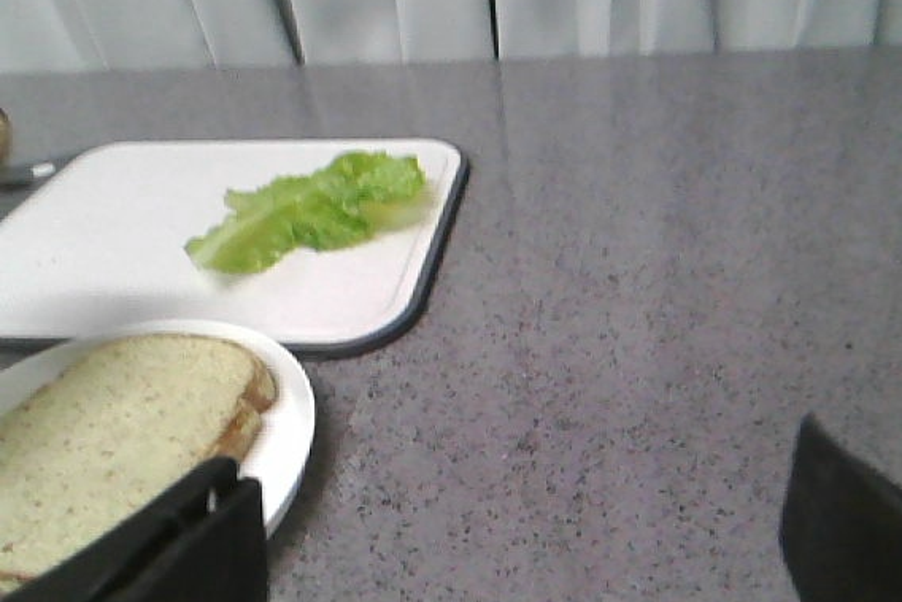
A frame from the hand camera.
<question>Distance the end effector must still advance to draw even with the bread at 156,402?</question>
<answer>about 19.9 cm</answer>
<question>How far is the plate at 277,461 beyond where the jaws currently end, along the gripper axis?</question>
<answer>about 19.4 cm</answer>
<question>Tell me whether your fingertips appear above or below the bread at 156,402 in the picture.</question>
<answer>below</answer>
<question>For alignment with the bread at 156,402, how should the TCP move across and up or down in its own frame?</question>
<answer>left 15.2 cm, down 9.1 cm</answer>
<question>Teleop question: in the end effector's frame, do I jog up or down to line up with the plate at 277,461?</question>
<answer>down</answer>
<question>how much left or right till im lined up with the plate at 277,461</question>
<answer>left 10.2 cm</answer>
